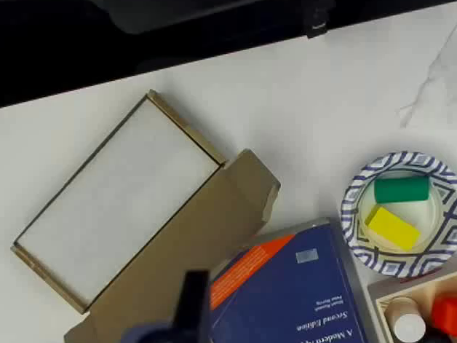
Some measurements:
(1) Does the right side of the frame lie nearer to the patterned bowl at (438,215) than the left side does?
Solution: Yes
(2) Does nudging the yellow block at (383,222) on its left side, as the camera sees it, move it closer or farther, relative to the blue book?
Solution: Farther
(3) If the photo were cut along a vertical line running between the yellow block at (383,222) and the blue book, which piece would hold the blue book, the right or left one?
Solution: Left
